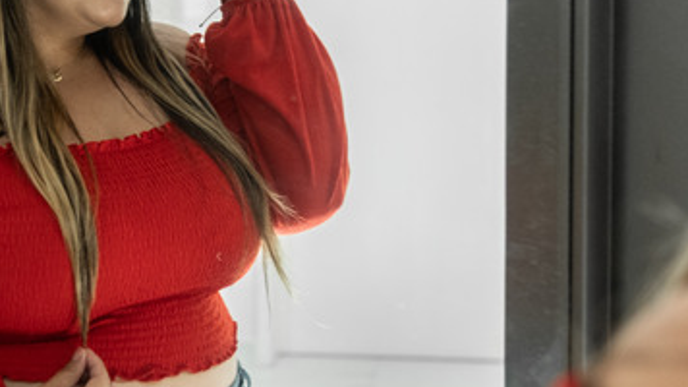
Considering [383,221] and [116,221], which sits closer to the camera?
[116,221]

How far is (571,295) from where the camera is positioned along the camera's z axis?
102cm

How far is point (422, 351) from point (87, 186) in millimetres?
421

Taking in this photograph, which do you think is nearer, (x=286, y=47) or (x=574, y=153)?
(x=574, y=153)

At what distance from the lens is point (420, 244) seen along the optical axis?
1.26 metres

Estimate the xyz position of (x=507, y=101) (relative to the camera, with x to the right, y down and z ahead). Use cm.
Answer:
(14, -8, 101)

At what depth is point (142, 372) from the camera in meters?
1.07

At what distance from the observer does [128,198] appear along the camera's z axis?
1.07 m

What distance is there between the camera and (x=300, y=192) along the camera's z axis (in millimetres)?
1247

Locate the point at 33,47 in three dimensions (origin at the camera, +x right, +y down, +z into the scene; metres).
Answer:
(-0.31, -0.15, 1.12)

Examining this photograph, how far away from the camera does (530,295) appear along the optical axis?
1.03 meters

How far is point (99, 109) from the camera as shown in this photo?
1.14m

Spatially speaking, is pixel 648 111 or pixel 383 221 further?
pixel 383 221

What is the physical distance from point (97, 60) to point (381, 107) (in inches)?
12.6

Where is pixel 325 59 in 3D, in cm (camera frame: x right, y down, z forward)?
(-2, -15, 123)

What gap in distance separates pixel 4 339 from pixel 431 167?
0.50 meters

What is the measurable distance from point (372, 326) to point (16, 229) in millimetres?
458

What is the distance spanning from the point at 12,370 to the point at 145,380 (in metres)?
0.12

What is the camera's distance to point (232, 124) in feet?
4.13

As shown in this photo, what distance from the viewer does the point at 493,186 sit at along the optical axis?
125 centimetres

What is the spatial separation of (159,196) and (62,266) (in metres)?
0.12
